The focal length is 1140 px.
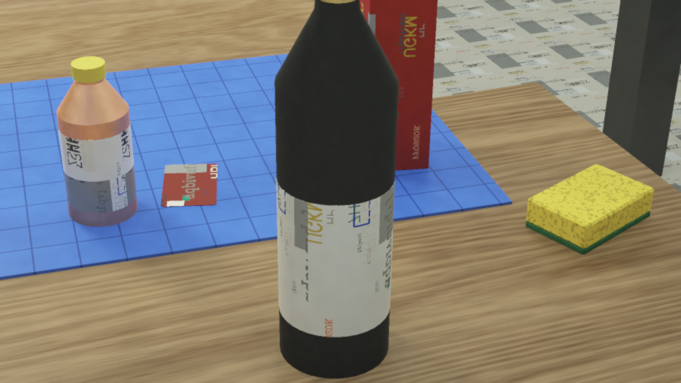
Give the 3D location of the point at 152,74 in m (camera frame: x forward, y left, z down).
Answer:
(1.385, 0.229, -0.142)

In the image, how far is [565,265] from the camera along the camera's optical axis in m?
1.028

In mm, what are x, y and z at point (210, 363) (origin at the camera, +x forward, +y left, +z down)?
(899, 102, 136)

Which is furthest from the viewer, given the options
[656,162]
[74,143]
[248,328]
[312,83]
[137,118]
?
[656,162]

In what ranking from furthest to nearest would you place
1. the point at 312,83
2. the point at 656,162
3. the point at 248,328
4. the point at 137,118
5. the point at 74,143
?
the point at 656,162
the point at 137,118
the point at 74,143
the point at 248,328
the point at 312,83

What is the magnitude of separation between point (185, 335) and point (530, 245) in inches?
13.18

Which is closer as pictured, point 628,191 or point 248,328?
point 248,328

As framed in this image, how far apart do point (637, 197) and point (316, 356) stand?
1.242 feet

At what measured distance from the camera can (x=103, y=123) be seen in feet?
3.360

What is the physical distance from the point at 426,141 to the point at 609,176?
185 mm

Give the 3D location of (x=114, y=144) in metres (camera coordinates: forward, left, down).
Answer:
(1.040, 0.206, -0.043)

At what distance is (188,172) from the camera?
1167 mm

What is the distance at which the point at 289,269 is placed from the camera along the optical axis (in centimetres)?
85.3

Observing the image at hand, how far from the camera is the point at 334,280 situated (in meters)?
0.839

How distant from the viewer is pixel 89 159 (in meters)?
1.038

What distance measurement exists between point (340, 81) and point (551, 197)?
1.213 feet

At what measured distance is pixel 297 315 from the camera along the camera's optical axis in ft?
2.845

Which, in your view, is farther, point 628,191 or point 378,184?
point 628,191

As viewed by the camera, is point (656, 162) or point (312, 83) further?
point (656, 162)

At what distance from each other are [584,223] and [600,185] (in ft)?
0.257

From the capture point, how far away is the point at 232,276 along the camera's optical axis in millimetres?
1007

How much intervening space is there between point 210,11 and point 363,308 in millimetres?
800

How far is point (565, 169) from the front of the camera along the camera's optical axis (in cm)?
119.0
